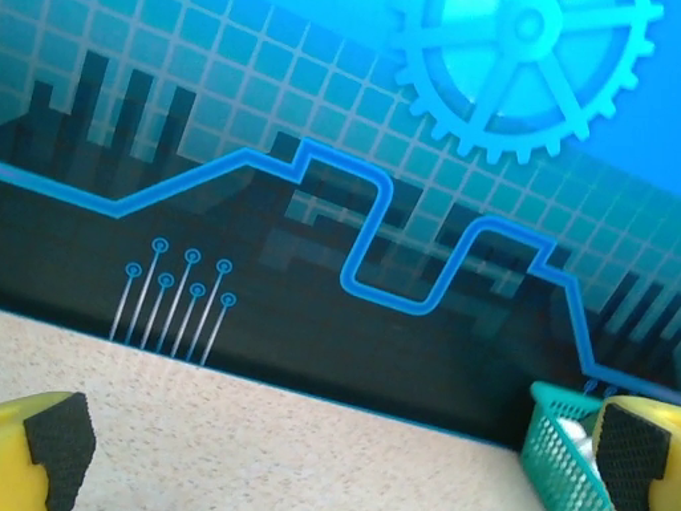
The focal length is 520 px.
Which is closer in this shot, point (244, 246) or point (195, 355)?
point (244, 246)

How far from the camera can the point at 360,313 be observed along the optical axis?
63.7 centimetres

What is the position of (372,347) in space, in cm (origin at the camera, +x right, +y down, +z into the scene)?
(4.0, 11.5, 66.1)

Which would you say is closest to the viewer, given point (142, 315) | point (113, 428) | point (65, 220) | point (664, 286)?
point (113, 428)

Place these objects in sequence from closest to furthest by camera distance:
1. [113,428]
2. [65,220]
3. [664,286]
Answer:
[113,428] < [65,220] < [664,286]

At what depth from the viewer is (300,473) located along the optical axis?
0.538m

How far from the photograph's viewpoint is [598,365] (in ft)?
2.384

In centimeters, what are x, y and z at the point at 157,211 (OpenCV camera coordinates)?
(-19.6, -4.7, 54.7)

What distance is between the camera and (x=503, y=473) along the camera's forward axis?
27.13 inches

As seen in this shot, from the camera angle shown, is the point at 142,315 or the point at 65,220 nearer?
the point at 65,220

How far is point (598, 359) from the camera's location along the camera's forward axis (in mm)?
721

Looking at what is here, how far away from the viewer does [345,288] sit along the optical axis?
62.0cm

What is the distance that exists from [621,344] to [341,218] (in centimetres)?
43.9

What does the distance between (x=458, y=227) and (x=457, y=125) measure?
0.120 meters

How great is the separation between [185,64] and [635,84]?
0.478 meters

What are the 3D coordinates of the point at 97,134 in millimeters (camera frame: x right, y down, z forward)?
(-243, -121, 505)

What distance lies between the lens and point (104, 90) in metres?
0.488

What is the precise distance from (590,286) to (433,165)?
0.275m

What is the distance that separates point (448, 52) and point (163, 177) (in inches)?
12.59

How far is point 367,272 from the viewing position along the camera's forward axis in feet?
2.013

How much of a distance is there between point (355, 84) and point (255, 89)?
0.101 meters

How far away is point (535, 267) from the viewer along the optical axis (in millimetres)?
644

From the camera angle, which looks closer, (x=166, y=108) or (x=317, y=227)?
(x=166, y=108)
